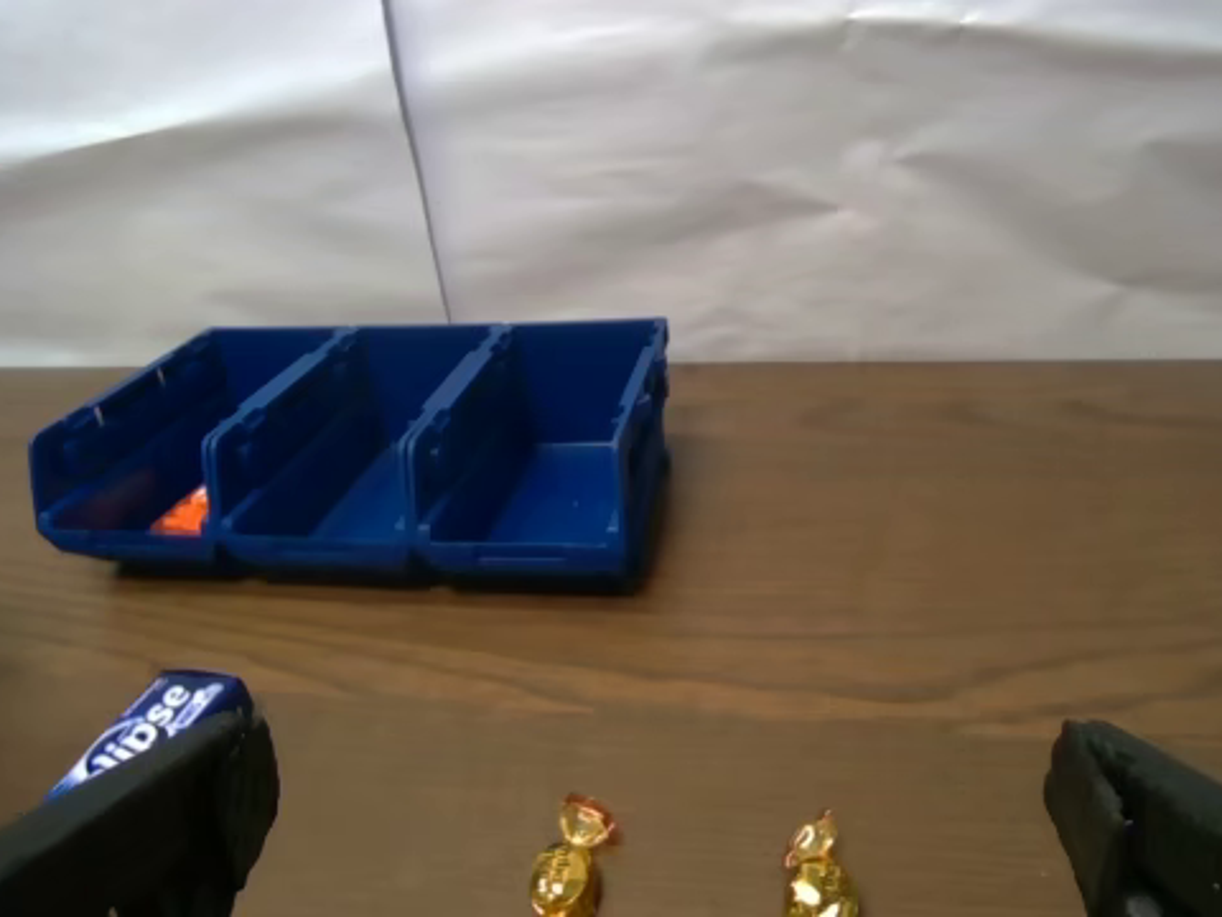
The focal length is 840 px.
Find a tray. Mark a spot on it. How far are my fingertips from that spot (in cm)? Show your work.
Where the fingertips would meet: at (672, 723), depth: about 9.9 cm
Tray: at (548, 472), depth: about 49.1 cm
Forward = object depth - fingertip depth = 49.1 - 9.9 = 39.2 cm
Right of the fingertips: about -7.2 cm
Down from the fingertips: about -2.7 cm
Straight-line distance = sqrt(forward^2 + right^2 + down^2) = sqrt(39.2^2 + (-7.2)^2 + (-2.7)^2) = 39.9 cm
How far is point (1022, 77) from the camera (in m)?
0.495
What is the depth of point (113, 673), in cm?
36.7
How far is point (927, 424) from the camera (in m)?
0.516
